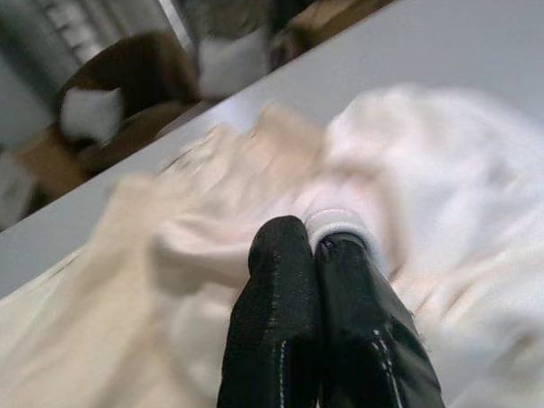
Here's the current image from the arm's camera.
Is point column 50, row 345 at less than 10 cm from the camera? Write 1 for yes and 0 for no.

0

Figure out whether point column 253, row 277 or point column 270, row 126 is nearer the camera.

point column 253, row 277

Which would the camera see as farther away: point column 51, row 280 or point column 273, row 121?

point column 273, row 121

Range to point column 350, row 249 (centimetres)? Number only.

7.6

How far apart, point to point, are point column 51, row 280 and point column 237, row 158 (centimetres)? Number only.

23.8

